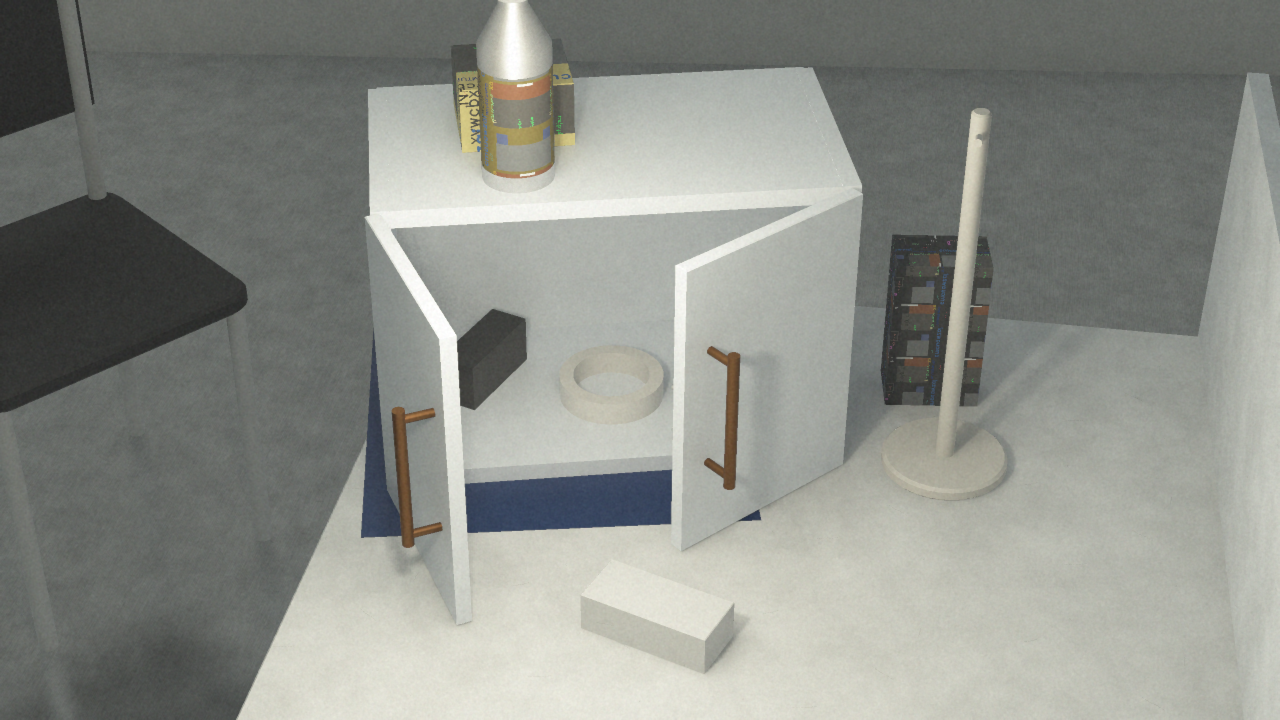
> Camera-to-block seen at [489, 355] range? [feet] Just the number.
7
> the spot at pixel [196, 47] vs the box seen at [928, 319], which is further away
spot at pixel [196, 47]
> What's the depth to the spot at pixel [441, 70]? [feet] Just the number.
15
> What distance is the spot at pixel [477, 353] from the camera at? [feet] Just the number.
7
